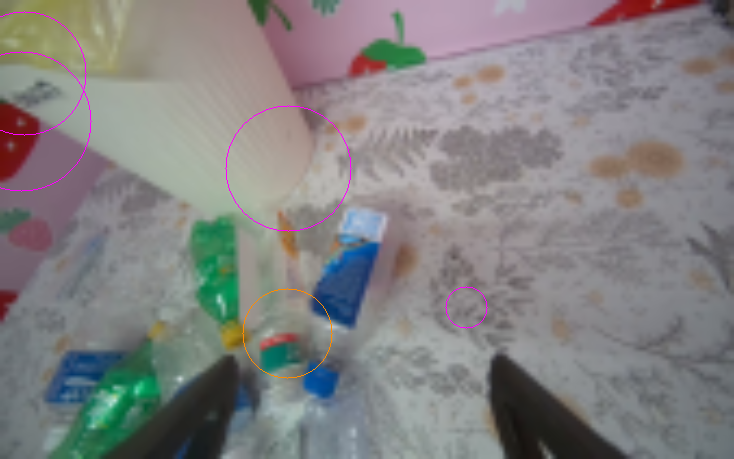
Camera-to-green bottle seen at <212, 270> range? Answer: 11.7 inches
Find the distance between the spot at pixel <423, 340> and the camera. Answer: 10.0 inches
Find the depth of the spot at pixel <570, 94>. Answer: 13.1 inches
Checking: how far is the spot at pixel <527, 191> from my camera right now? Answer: 11.5 inches
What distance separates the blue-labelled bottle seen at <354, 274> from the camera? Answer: 9.3 inches
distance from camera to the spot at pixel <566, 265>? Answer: 9.7 inches
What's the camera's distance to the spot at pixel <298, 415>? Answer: 10.2 inches
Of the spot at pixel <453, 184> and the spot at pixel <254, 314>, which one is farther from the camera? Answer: the spot at pixel <453, 184>
